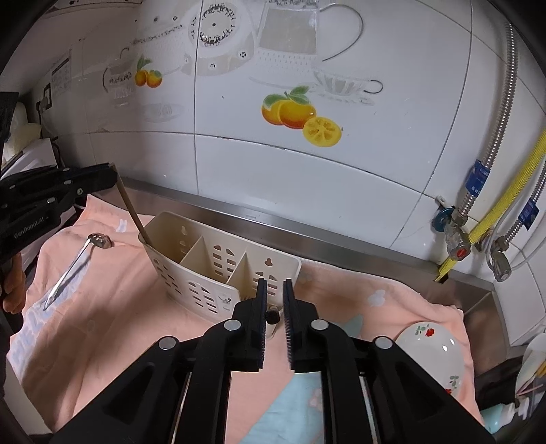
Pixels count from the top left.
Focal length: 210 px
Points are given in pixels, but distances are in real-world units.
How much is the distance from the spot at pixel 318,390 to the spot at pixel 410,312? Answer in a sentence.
It comes to 216 millimetres.
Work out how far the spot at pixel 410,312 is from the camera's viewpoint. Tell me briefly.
Roughly 306 millimetres from the viewpoint.
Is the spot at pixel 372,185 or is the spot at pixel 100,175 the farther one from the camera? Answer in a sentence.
The more distant is the spot at pixel 372,185.
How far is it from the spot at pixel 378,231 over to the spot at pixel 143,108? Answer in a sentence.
The distance is about 421 millimetres.
